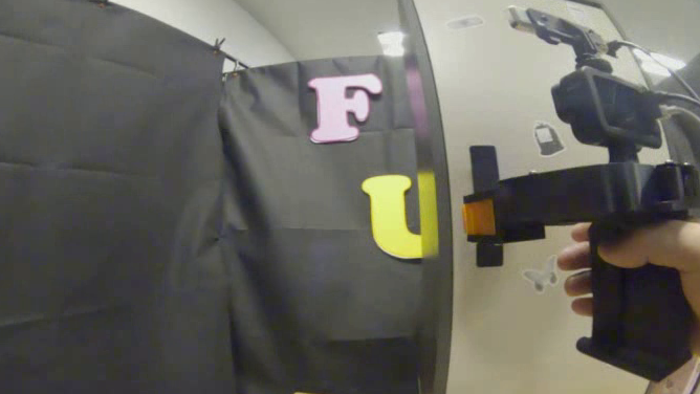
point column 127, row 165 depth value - 36.6 inches.
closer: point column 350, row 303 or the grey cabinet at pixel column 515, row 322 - The grey cabinet at pixel column 515, row 322.
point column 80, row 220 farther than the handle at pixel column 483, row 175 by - 12.5 inches.
